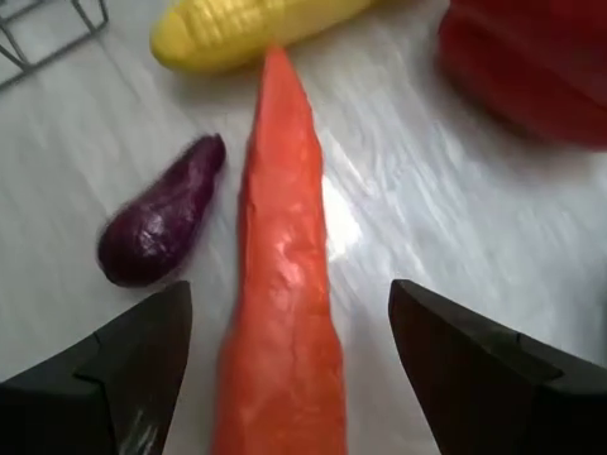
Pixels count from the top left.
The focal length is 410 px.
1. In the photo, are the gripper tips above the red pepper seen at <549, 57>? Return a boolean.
False.
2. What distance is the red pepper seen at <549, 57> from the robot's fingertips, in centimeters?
9.7cm.
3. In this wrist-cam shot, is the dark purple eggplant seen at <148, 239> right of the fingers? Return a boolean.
False
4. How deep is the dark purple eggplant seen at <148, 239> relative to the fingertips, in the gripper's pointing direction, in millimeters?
13mm.
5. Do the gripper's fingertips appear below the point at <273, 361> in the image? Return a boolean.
False.
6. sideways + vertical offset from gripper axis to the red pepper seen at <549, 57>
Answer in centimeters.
Right 7.1cm / up 6.1cm.
